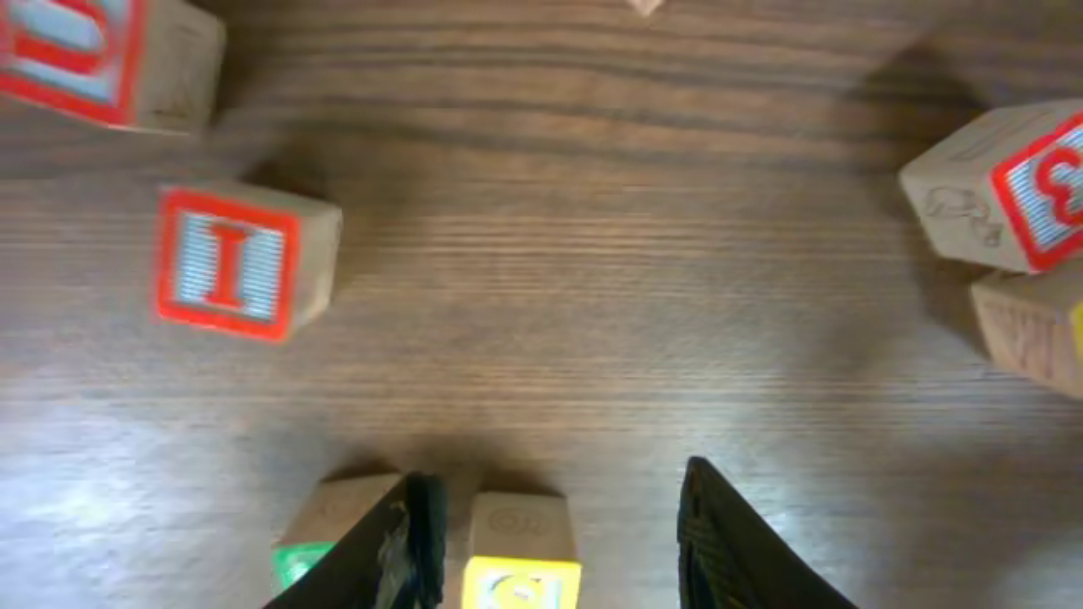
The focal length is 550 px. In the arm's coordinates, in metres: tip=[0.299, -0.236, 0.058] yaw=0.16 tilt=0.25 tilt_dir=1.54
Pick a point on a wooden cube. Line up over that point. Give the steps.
Wooden cube: at (525, 569)
Spot straight below the gripper: (527, 370)
Offset right in the picture ≈ 0.000 m
Offset up in the picture ≈ -0.047 m
Picture right, in the arm's axes = (cos(yaw), sin(yaw)) = (cos(0.16), sin(0.16)) = (0.987, 0.159)
Picture up, in the arm's axes = (-sin(yaw), cos(yaw)) = (-0.159, 0.987)
Move = offset right × picture right + offset up × picture up = 0.000 × (0.987, 0.159) + (-0.047) × (-0.159, 0.987) = (0.007, -0.046) m
Goal = tip + move = (0.299, -0.236) + (0.007, -0.046) = (0.306, -0.282) m
Distance to move = √(0.007² + (-0.046)²) = 0.047 m
Lined up before the move (within 0.02 m)? 0.047 ≥ 0.02, so no
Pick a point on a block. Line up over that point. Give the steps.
Block: at (994, 185)
Spot straight below the gripper: (527, 370)
Offset right in the picture ≈ 0.106 m
Offset up in the picture ≈ 0.055 m
Picture right, in the arm's axes = (cos(yaw), sin(yaw)) = (cos(0.16), sin(0.16)) = (0.987, 0.159)
Picture up, in the arm's axes = (-sin(yaw), cos(yaw)) = (-0.159, 0.987)
Move = offset right × picture right + offset up × picture up = 0.106 × (0.987, 0.159) + 0.055 × (-0.159, 0.987) = (0.096, 0.071) m
Goal = tip + move = (0.299, -0.236) + (0.096, 0.071) = (0.395, -0.165) m
Distance to move = √(0.096² + 0.071²) = 0.119 m
Lined up before the move (within 0.02 m)? 0.119 ≥ 0.02, so no
